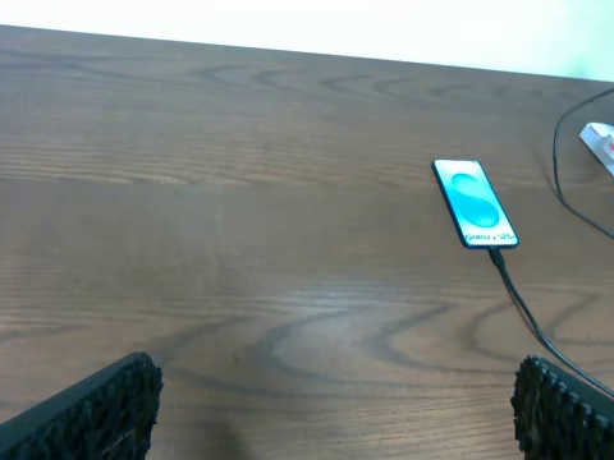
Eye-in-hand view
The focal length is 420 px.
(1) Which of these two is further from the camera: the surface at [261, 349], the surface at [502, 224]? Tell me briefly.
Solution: That's the surface at [502, 224].
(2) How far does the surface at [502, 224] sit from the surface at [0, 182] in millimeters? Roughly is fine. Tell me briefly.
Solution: Roughly 581 millimetres.
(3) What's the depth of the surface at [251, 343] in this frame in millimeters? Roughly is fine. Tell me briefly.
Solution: The depth is 385 millimetres.
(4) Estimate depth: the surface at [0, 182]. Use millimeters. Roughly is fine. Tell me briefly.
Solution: Close to 471 millimetres.
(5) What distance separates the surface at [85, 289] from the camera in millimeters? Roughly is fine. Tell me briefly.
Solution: Estimated at 401 millimetres.
